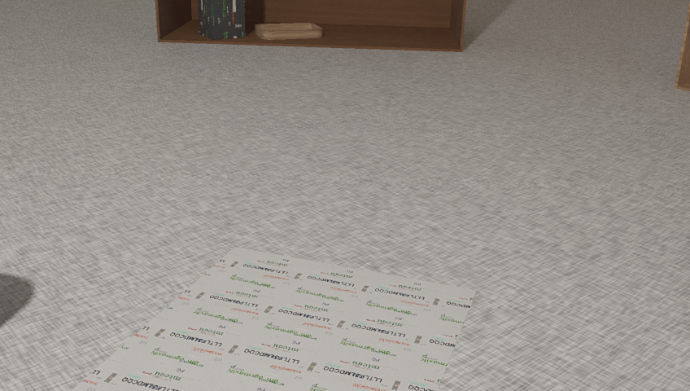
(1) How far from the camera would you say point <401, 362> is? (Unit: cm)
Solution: Approximately 50.4 centimeters.
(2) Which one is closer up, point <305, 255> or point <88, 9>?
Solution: Point <305, 255>, it seems.
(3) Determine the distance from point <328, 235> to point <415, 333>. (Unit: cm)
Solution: Somewhere around 17.6 centimeters.
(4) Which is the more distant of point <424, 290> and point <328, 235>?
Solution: Point <328, 235> is further away.
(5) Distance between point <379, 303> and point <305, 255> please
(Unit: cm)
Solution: My estimate is 10.0 centimeters.
